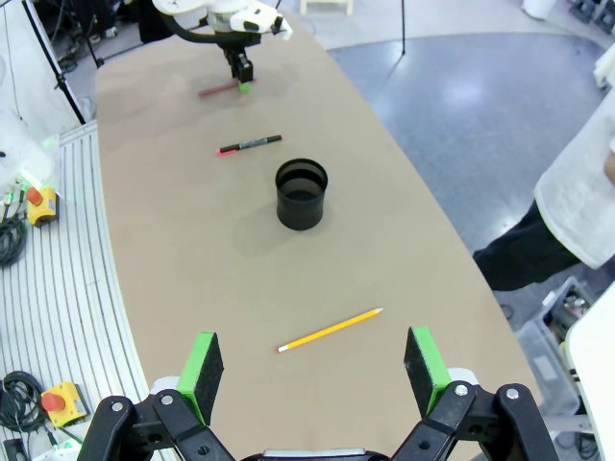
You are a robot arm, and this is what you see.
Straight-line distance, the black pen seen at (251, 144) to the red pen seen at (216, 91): 7.8 in.
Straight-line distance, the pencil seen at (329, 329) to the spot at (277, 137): 15.3 in.
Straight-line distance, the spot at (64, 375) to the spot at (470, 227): 71.9 in.
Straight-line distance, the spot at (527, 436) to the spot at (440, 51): 117.9 in.
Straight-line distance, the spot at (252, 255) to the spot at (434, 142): 68.2 in.
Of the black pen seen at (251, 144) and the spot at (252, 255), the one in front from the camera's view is the spot at (252, 255).
